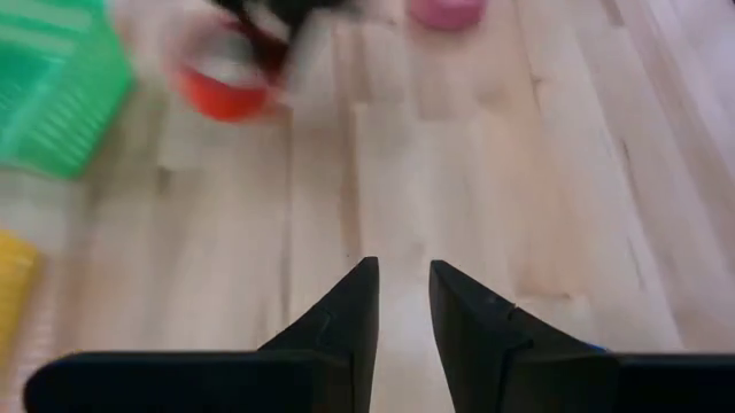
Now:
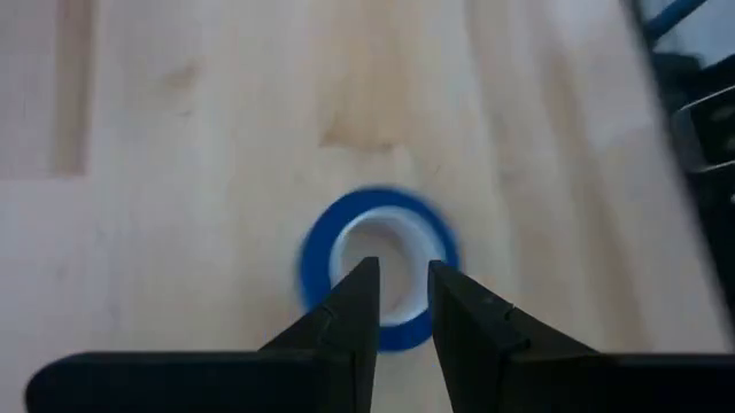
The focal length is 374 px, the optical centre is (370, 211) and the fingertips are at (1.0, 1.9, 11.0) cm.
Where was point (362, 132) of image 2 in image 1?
[547, 280]
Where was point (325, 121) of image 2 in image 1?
[516, 272]
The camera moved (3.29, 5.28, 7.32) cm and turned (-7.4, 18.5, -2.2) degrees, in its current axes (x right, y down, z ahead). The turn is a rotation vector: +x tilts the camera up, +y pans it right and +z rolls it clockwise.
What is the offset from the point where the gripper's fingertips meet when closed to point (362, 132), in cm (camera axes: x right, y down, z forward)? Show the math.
Same point in image 1: (547, 280)
Lens distortion: small
Corrected for the turn = (547, 280) rotated by (7.4, -18.5, 2.2) degrees = (412, 231)
Disparity in y = 231 − 132 = 99 px
Pixels from centre = 231 − 211 = 20 px
Depth = (focal length × move down − pixels from centre × move ahead) / disparity = (374 × 5.28 − 20 × 7.32) / 99 = (1974.72 − 146.4) / 99 = 1828.32 / 99 = 18.5 cm
Right of the camera = (x − centre x) × depth / focal length = (362 − 370) × 18.5 / 374 = -0.4 cm
Down from the camera = (y − centre y) × depth / focal length = (132 − 211) × 18.5 / 374 = -3.9 cm
Offset = (right, down, depth) − fingertips = (-0.4, -3.9, 18.5) − (1.0, 1.9, 11.0) = (-1.4, -5.8, 7.5) cm
Between the fingers? no
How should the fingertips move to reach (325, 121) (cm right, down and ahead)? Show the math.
Same point in image 1: (516, 272)
Lens distortion: small
Corrected for the turn = (516, 272) rotated by (7.4, -18.5, 2.2) degrees = (386, 223)
Disparity in y = 223 − 121 = 102 px
Pixels from centre = 223 − 211 = 12 px
Depth = (focal length × move down − pixels from centre × move ahead) / disparity = (374 × 5.28 − 12 × 7.32) / 102 = (1974.72 − 87.84) / 102 = 1886.88 / 102 = 18.5 cm
Right of the camera = (x − centre x) × depth / focal length = (325 − 370) × 18.5 / 374 = -2.2 cm
Down from the camera = (y − centre y) × depth / focal length = (121 − 211) × 18.5 / 374 = -4.5 cm
Offset = (right, down, depth) − fingertips = (-2.2, -4.5, 18.5) − (1.0, 1.9, 11.0) = (-3.2, -6.4, 7.5) cm
Between the fingers? no
